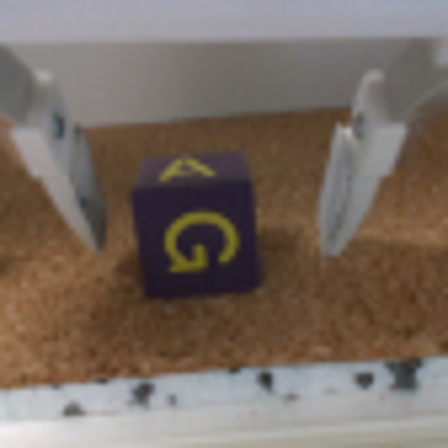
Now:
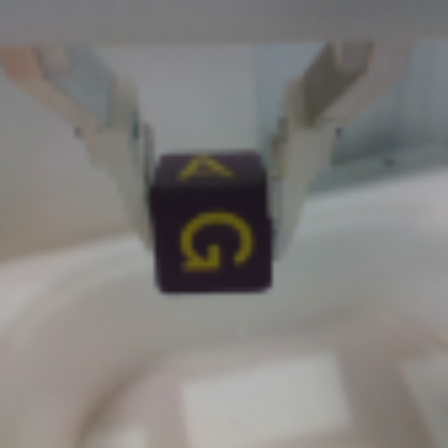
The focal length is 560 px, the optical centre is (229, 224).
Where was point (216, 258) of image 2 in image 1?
moved
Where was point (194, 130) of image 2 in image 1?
out of view
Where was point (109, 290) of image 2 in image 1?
out of view
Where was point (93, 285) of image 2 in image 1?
out of view
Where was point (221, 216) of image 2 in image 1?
moved
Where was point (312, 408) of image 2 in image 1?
out of view
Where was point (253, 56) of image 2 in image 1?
out of view
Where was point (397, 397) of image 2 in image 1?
out of view
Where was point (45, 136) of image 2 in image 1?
out of view
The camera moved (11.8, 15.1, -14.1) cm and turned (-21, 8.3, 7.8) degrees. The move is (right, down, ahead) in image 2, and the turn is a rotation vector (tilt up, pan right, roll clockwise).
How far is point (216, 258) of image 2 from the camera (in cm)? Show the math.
Match in image 1: it moved, so can't triangulate
Depth by eye ~ 17.0 cm
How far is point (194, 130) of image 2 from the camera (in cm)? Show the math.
Match in image 1: out of view, so can't triangulate
Depth by eye ~ 35.1 cm
